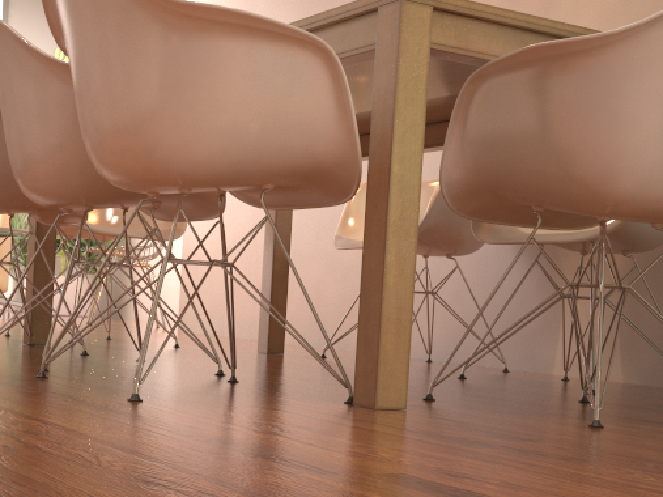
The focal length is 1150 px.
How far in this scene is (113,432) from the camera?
5.13 ft

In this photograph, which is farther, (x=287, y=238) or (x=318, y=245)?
(x=318, y=245)

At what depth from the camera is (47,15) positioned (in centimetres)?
242

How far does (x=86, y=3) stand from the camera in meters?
2.22

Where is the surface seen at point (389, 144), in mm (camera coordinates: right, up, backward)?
(108, 197, -2253)

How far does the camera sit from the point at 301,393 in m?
2.52

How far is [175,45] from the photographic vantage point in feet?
7.01

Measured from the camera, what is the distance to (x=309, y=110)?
2.26 metres

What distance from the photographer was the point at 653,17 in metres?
2.20

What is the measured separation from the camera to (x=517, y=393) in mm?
3023

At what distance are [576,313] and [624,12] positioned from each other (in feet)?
6.62

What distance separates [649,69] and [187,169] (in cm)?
88

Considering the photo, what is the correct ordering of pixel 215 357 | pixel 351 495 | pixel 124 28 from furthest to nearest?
pixel 215 357, pixel 124 28, pixel 351 495

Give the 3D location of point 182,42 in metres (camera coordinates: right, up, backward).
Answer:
(-0.27, 0.38, -2.14)

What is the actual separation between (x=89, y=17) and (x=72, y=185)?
0.68m

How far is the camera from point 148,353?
3.81 m

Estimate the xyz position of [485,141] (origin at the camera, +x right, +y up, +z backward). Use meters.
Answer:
(0.32, 0.22, -2.47)

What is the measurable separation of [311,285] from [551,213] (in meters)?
2.97

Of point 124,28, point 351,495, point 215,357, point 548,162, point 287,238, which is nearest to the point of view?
point 351,495

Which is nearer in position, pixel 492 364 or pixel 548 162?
pixel 548 162

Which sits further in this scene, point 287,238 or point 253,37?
point 287,238

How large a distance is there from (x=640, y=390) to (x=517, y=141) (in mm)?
1416

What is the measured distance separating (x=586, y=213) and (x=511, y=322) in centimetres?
205
